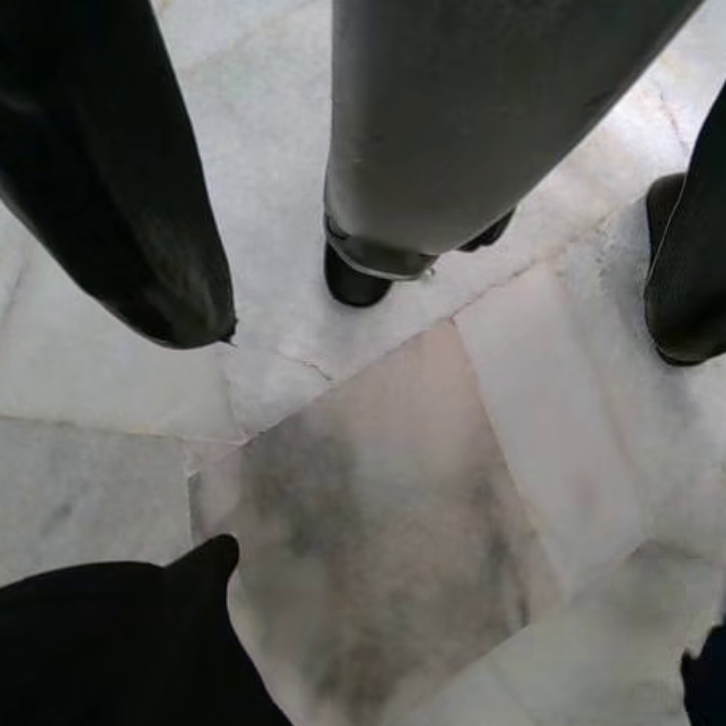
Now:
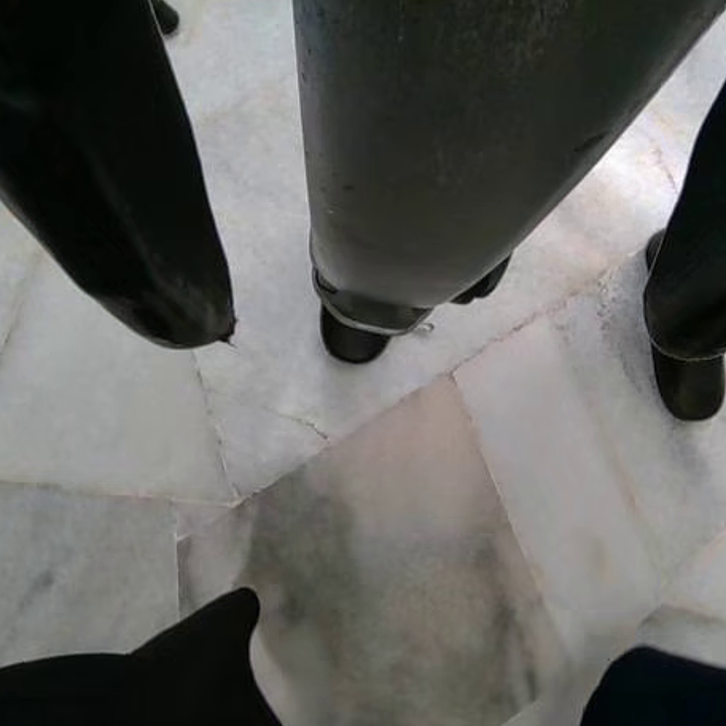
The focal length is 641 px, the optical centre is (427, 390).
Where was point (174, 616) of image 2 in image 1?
[187, 545]
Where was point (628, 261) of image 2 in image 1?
[628, 208]
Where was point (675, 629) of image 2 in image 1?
[661, 561]
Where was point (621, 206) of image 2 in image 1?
[623, 151]
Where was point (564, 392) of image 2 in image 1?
[561, 337]
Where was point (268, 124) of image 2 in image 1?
[270, 64]
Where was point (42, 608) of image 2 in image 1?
[63, 538]
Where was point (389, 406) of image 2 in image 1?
[391, 349]
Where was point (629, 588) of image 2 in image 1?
[618, 524]
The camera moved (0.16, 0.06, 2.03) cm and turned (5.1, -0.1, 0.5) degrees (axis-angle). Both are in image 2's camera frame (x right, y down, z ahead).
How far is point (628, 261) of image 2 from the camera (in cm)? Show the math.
Match in image 1: (628, 208)
Lens distortion: small
Without the rotation = (628, 208) rotated by (-5.1, 0.1, -0.5) degrees = (624, 267)
Parallax in y = 267 - 261 = 6 px, too small to triangulate
Depth ≈ 65.6 cm
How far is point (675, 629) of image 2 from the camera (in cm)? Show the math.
Match in image 1: (661, 561)
Lens distortion: small
Without the rotation = (661, 561) rotated by (-5.1, 0.1, -0.5) degrees = (671, 622)
Parallax in y = 622 - 629 = -7 px, too small to triangulate
Depth ≈ 62.8 cm
